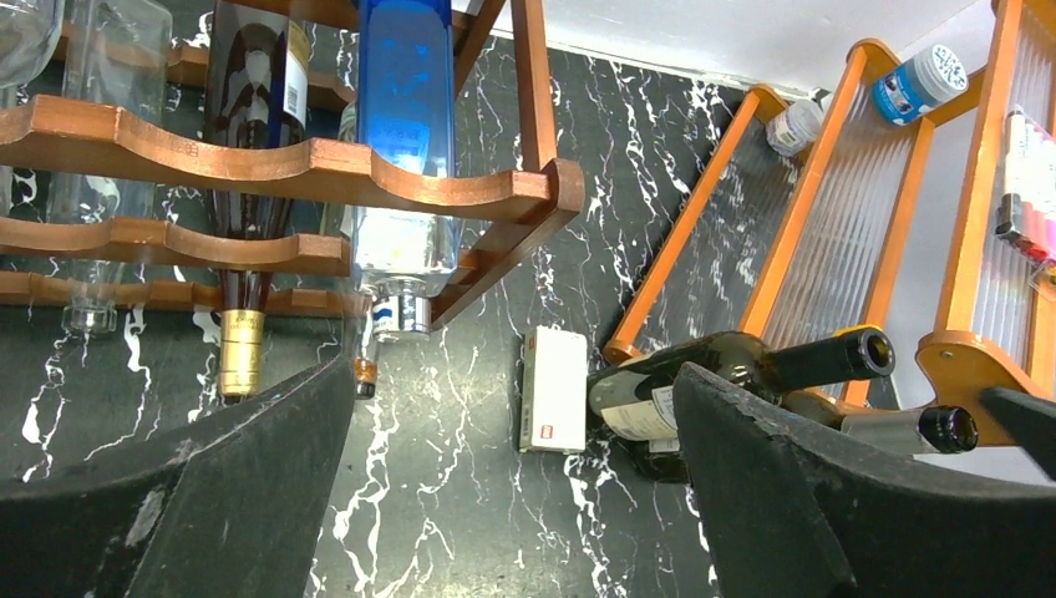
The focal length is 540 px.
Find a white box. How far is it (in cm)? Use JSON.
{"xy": [556, 348], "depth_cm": 51.4}
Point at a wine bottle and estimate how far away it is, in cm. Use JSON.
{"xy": [925, 430], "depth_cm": 32.2}
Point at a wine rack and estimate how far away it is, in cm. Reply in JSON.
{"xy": [67, 136], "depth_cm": 19.7}
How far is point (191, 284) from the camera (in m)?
0.396
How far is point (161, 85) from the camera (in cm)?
42.9
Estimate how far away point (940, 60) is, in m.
0.589
